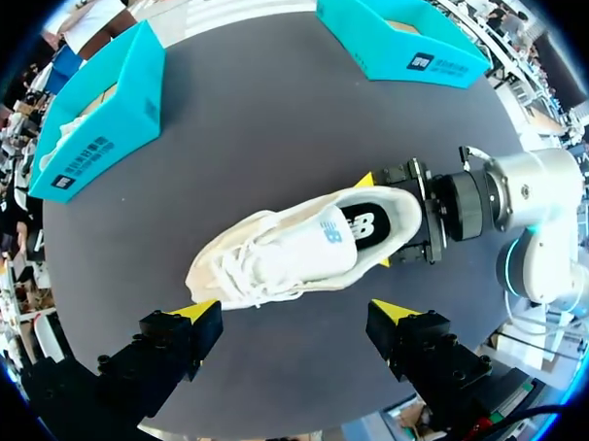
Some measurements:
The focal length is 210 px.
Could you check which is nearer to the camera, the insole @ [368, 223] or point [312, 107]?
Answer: the insole @ [368, 223]
